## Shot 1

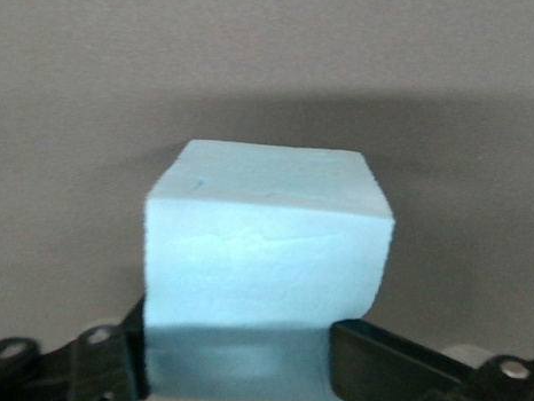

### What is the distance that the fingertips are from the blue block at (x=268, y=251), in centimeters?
roughly 6.9 centimeters

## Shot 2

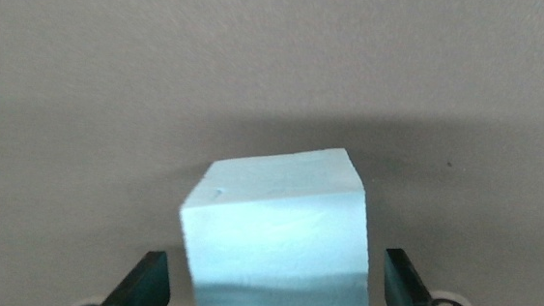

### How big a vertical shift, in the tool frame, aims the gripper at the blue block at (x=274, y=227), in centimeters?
up: 3.7 centimeters

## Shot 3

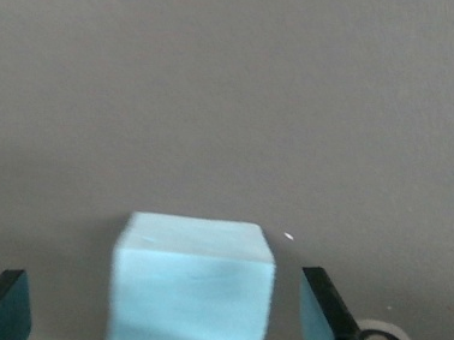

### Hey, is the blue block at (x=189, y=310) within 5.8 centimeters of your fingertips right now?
yes

